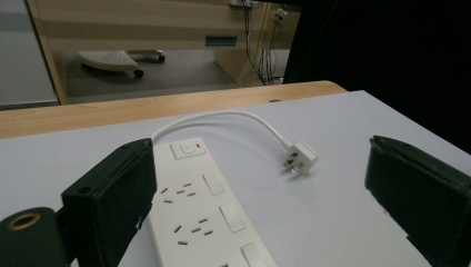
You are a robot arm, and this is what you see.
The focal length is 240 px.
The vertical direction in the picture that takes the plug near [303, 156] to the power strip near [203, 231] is down.
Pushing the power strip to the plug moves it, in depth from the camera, farther
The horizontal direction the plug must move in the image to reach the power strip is left.
